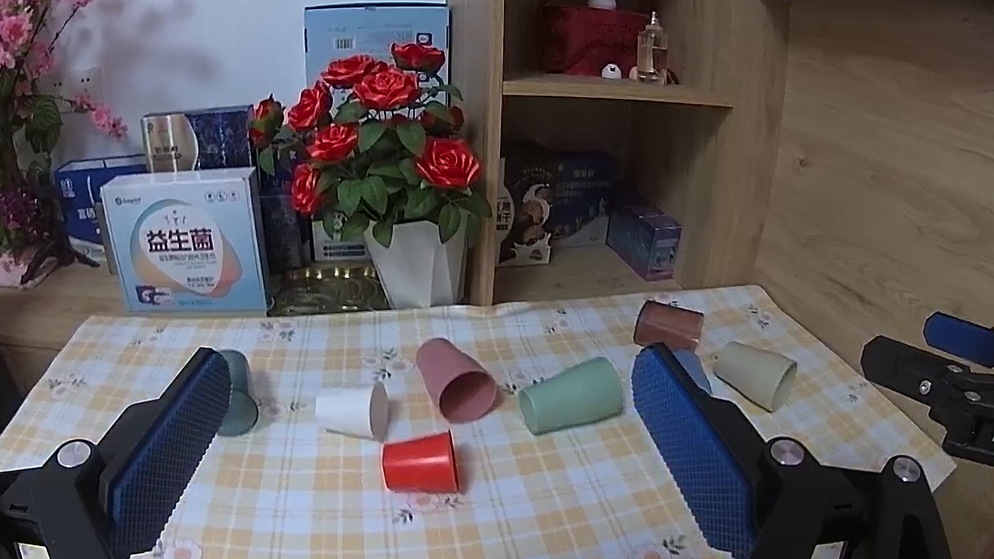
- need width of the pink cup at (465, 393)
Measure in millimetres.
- 63 millimetres
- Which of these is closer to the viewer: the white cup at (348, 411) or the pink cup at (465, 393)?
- The white cup
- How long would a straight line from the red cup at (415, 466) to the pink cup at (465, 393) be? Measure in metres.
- 0.160 metres
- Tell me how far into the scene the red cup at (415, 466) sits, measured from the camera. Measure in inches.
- 16.1 inches
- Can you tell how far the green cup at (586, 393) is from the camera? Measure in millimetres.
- 492 millimetres
